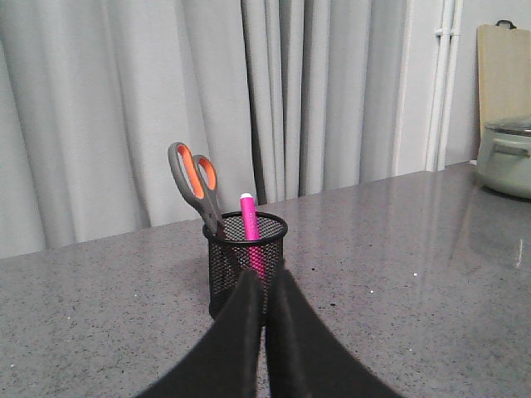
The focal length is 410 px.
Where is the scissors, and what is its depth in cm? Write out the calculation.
Position in the image: (202, 196)
Edges: (184, 144), (214, 234)
Apparent size = sqrt((214 - 184)**2 + (234 - 144)**2) = 95 px
True size ~ 10.2 cm
Distance from the camera = focal length * true size / apparent size = 410 * 10.2 / 95 = 44.0 cm
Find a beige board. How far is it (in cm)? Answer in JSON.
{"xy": [504, 49], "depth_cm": 115.7}
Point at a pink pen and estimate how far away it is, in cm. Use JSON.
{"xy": [246, 199], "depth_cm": 45.2}
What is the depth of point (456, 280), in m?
0.511
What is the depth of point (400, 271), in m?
0.532
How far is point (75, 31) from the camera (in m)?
0.559
